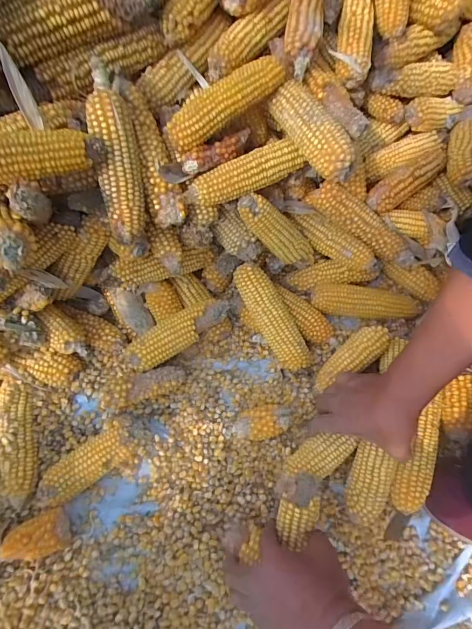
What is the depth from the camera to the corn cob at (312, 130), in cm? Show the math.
Edges: (278, 88), (348, 171)
True size across the view ≈ 13.3 cm
Apparent size = sqrt((348 - 278)^2 + (171 - 88)^2) = 109 px
Focal length ≈ 370 px
Depth = focal length * true size / apparent size = 370 * 13.3 / 109 = 45.1 cm
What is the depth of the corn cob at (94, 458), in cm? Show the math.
Edges: (39, 501), (131, 437)
True size across the view ≈ 14.1 cm
Apparent size = sqrt((131 - 39)^2 + (501 - 437)^2) = 112 px
Depth = focal length * true size / apparent size = 370 * 14.1 / 112 = 46.6 cm
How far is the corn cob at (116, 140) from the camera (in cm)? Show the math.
Edges: (96, 57), (135, 246)
True size across the view ≈ 22.2 cm
Apparent size = sqrt((135 - 96)^2 + (246 - 57)^2) = 193 px
Depth = focal length * true size / apparent size = 370 * 22.2 / 193 = 42.6 cm
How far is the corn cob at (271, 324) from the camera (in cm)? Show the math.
Edges: (241, 265), (302, 369)
True size across the view ≈ 17.8 cm
Apparent size = sqrt((302 - 241)^2 + (369 - 265)^2) = 121 px
Depth = focal length * true size / apparent size = 370 * 17.8 / 121 = 54.4 cm
